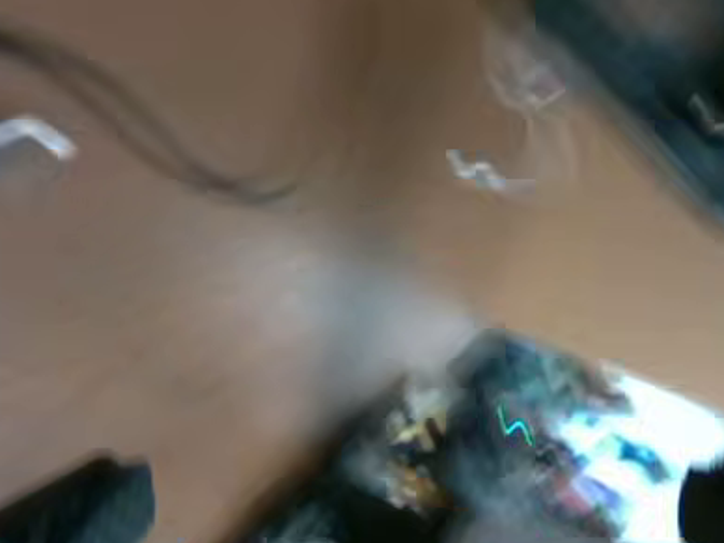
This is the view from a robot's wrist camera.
i need the depth for the spot at (x=97, y=172)
(in cm) Just the number.
25.2
If I'm looking through this camera, how far away is the spot at (x=405, y=405) (cm)? Just the number.
75.5
the depth at the spot at (x=433, y=370) (cm)? Just the number.
82.4
Is the spot at (x=185, y=282) or the spot at (x=459, y=112) the nearer one?
spot at (x=185, y=282)
Distance from camera: which is greater, the spot at (x=99, y=523) or the spot at (x=103, y=118)?
spot at (x=103, y=118)
